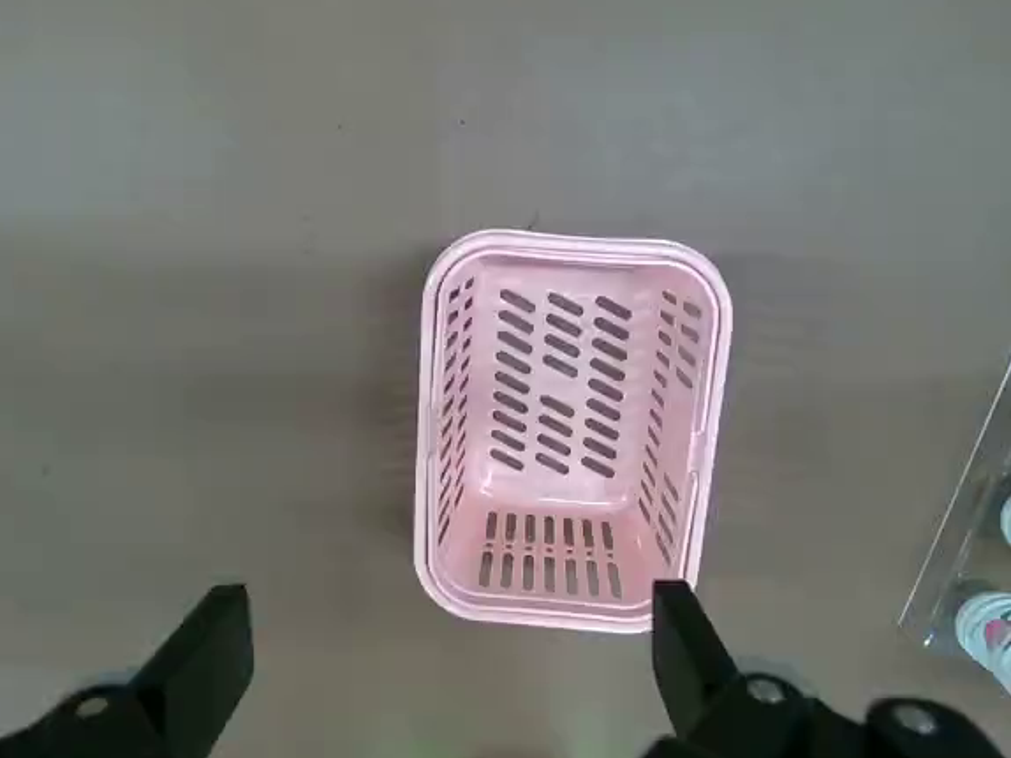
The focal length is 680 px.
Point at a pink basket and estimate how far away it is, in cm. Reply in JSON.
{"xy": [573, 364], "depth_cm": 59.7}
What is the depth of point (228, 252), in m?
0.60
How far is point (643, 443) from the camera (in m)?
0.60
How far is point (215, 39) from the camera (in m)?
0.56
